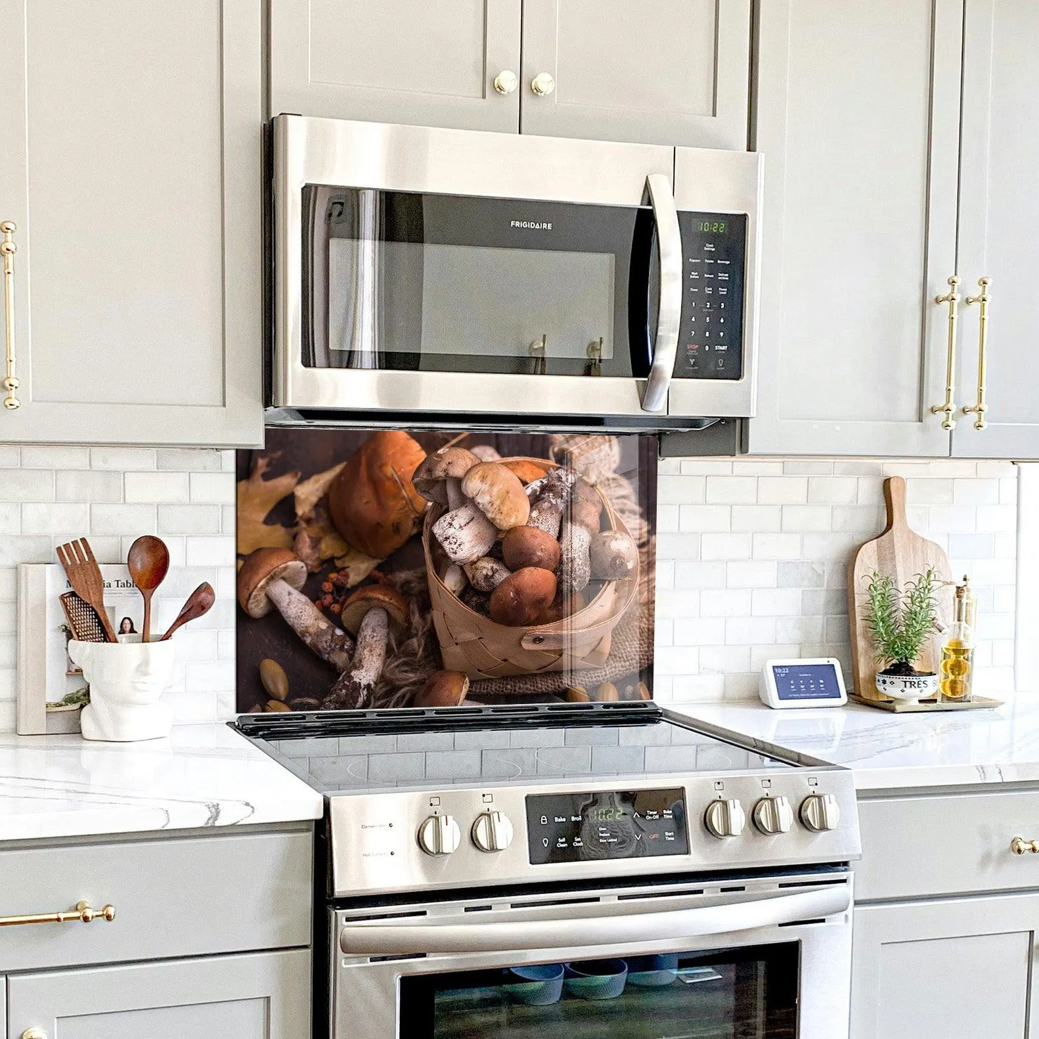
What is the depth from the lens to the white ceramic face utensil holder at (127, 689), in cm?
220.3
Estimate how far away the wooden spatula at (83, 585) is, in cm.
229.9
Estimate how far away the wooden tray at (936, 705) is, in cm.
271.1
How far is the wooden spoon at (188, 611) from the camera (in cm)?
230.3
